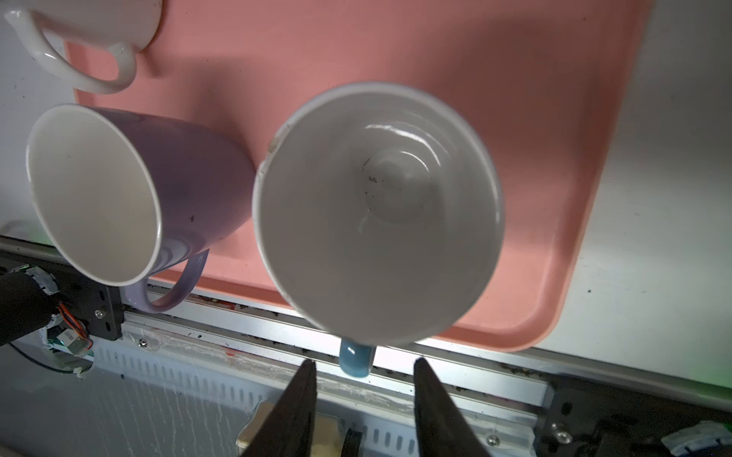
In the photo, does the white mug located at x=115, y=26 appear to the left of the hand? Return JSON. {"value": true}
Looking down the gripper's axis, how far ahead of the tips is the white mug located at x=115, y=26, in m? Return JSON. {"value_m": 0.139}
